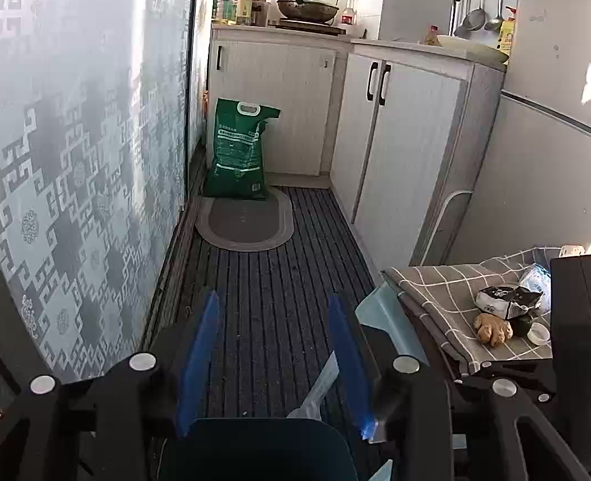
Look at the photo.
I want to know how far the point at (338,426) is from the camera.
Its depth is about 67 centimetres.
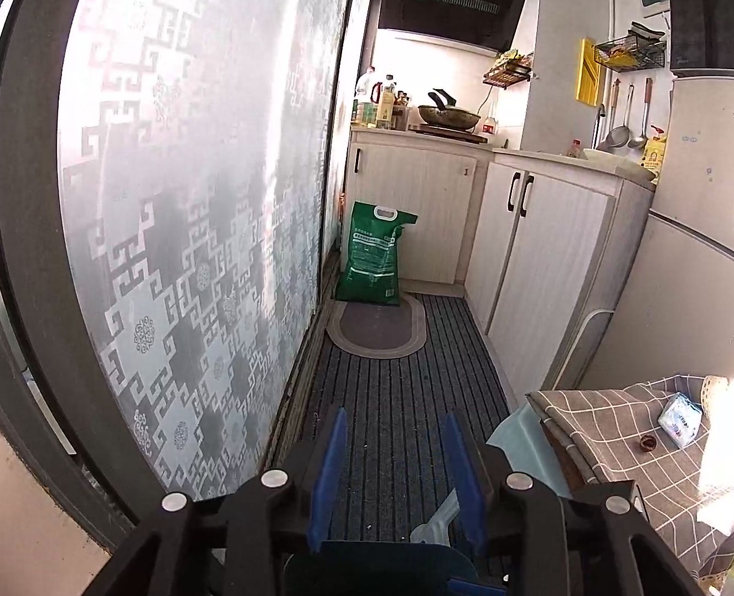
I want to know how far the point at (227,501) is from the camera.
Its depth is about 7 centimetres.
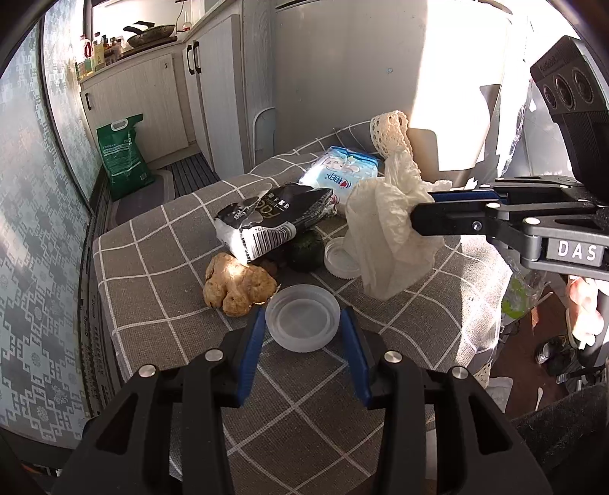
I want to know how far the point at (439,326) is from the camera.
Its depth is about 11 centimetres.
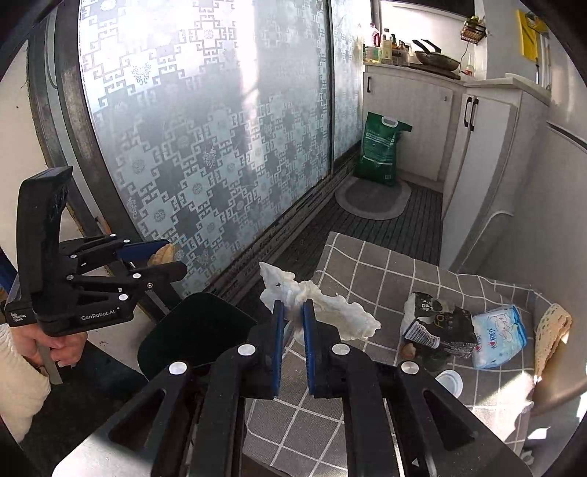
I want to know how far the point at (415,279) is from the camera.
Its depth is about 21 centimetres.
